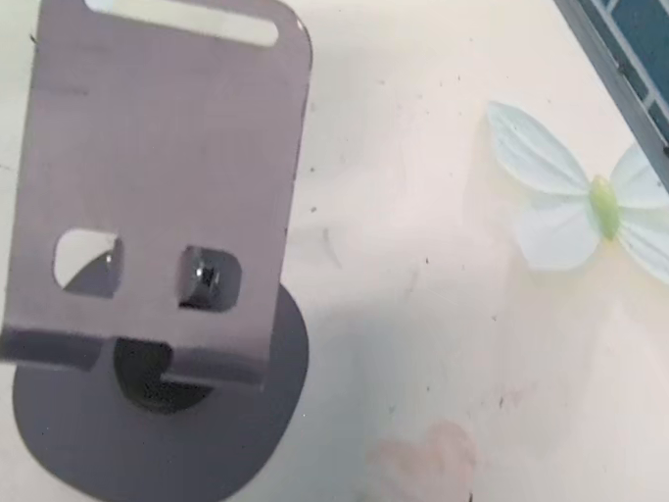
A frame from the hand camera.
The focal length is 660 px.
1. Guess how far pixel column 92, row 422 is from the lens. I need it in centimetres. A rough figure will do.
21 cm
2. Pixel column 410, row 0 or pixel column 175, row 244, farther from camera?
pixel column 410, row 0
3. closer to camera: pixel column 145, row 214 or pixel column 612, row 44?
pixel column 145, row 214
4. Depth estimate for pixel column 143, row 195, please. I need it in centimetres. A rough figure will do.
16 cm
